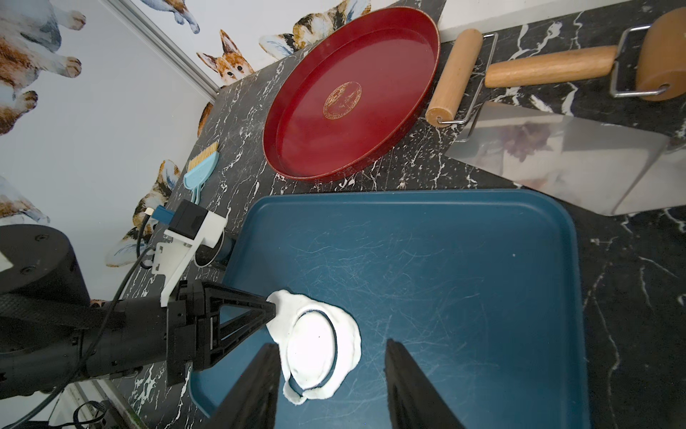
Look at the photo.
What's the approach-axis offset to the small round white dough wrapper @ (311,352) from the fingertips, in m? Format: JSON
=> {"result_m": 0.10}
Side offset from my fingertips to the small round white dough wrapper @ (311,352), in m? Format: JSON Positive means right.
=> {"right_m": -0.02}
